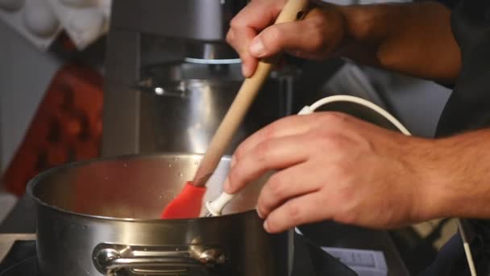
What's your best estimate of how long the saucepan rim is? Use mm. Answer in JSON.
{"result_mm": 180}
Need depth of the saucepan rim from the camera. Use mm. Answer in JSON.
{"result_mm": 865}
